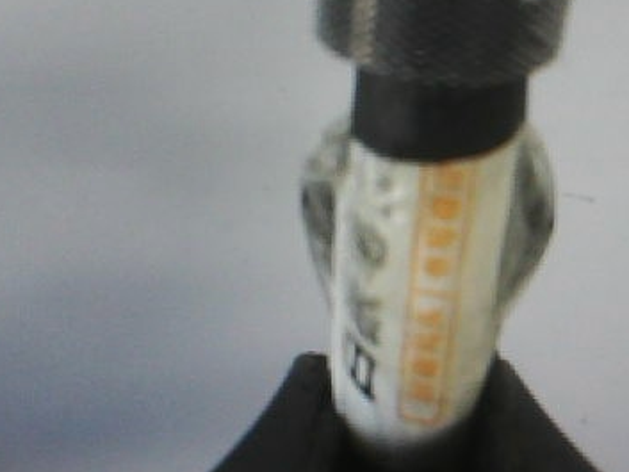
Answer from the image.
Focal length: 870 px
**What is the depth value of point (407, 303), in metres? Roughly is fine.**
0.08

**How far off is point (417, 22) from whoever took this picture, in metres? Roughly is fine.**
0.07

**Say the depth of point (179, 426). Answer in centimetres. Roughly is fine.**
26

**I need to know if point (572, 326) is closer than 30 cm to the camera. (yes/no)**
yes

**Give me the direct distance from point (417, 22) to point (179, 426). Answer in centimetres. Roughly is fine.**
21

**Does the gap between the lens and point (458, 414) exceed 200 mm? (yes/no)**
no

